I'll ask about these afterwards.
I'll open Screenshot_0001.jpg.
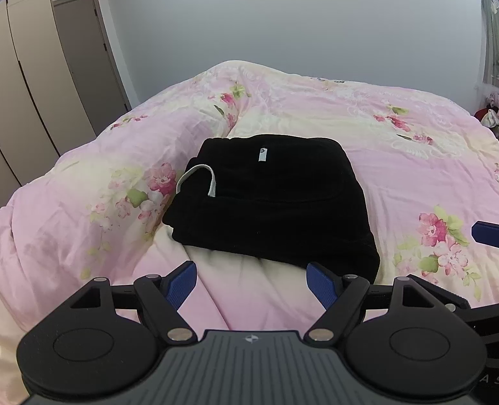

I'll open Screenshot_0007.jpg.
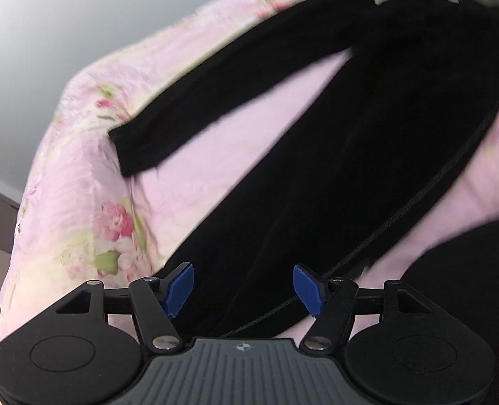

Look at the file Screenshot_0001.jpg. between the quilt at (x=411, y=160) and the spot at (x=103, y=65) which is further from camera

the spot at (x=103, y=65)

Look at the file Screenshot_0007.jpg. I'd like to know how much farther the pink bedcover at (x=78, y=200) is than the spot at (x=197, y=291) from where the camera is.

about 0.052 m

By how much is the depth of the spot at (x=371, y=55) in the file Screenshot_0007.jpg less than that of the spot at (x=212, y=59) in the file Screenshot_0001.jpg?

1.559 m

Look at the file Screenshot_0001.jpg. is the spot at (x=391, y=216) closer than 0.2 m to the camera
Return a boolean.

false

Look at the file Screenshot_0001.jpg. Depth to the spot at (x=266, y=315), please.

about 0.283 m

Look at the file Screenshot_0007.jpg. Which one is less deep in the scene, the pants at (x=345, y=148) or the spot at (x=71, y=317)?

the spot at (x=71, y=317)

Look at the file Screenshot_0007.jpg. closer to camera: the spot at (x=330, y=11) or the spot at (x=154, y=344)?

the spot at (x=154, y=344)

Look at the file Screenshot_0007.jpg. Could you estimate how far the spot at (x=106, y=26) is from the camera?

about 1.284 m

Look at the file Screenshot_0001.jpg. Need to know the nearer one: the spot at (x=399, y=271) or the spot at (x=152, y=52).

the spot at (x=399, y=271)

